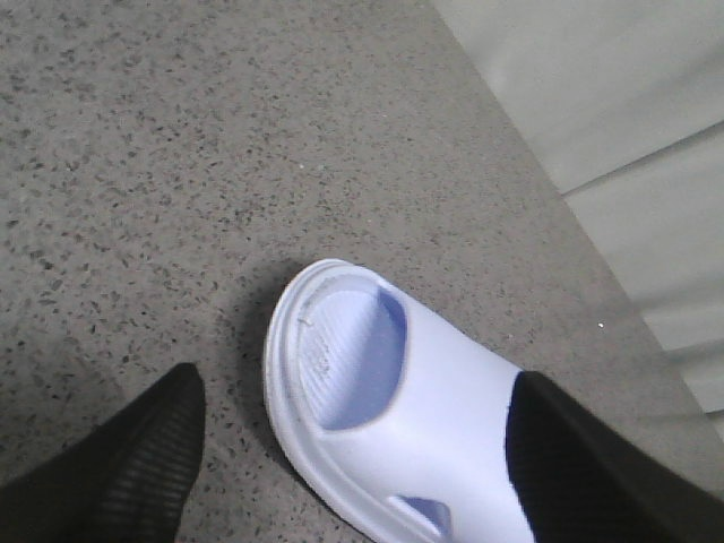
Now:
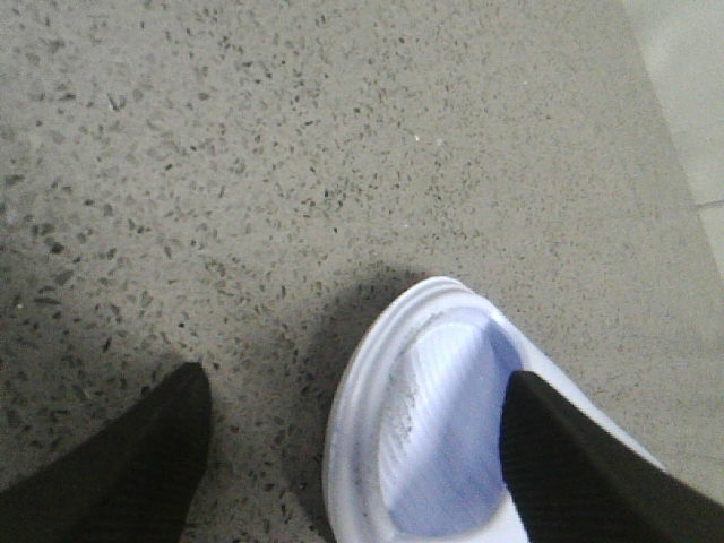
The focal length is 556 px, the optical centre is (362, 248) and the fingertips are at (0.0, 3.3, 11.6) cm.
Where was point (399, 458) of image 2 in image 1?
[322, 388]
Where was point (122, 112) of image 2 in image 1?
[77, 171]
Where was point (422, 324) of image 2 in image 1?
[319, 287]
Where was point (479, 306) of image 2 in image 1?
[364, 274]
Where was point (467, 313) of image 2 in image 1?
[356, 281]
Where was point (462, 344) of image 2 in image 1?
[359, 307]
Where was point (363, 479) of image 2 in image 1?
[292, 392]
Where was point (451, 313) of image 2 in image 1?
[342, 280]
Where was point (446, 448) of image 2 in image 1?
[358, 380]
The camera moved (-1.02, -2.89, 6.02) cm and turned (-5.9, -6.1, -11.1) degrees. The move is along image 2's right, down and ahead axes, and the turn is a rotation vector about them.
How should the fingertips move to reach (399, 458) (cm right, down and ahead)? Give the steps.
In image 1: (322, 388)
Lens distortion: small
Without the rotation = (322, 388) rotated by (5.9, 6.1, 11.1) degrees = (361, 324)
Disparity in y = 324 − 458 = -134 px
Pixels from centre = 324 − 248 = 76 px
Depth = (focal length × move down − pixels from centre × move ahead) ÷ disparity = (556 × (-2.89) − 76 × 6.02) ÷ (-134) = (-1606.84 − 457.52) ÷ (-134) = -2064.36 ÷ (-134) = 15.4 cm
Right of the camera = (x − centre x) × depth ÷ focal length = (399 − 362) × 15.4 ÷ 556 = 1.0 cm
Down from the camera = (y − centre y) × depth ÷ focal length = (458 − 248) × 15.4 ÷ 556 = 5.8 cm
From the fingertips = (right, down, depth) − fingertips = (1.0, 5.8, 15.4) − (0.0, 3.3, 11.6) = (1.0, 2.5, 3.8) cm
Between the fingers? no
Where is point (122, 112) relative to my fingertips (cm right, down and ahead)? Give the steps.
In image 1: (77, 171)
Lens distortion: small
Without the rotation = (77, 171) rotated by (5.9, 6.1, 11.1) degrees = (167, 70)
Disparity in x = 167 − 122 = 45 px
Pixels from centre = 167 − 362 = -195 px
Depth = (focal length × move right − pixels from centre × move ahead) ÷ disparity = (556 × (-1.02) − (-195) × 6.02) ÷ 45 = (-567.12 − (-1173.9)) ÷ 45 = 606.78 ÷ 45 = 13.5 cm
Right of the camera = (x − centre x) × depth ÷ focal length = (122 − 362) × 13.5 ÷ 556 = -5.8 cm
Down from the camera = (y − centre y) × depth ÷ focal length = (112 − 248) × 13.5 ÷ 556 = -3.3 cm
From the fingertips = (right, down, depth) − fingertips = (-5.8, -3.3, 13.5) − (0.0, 3.3, 11.6) = (-5.8, -6.6, 1.9) cm
Between the fingers? no
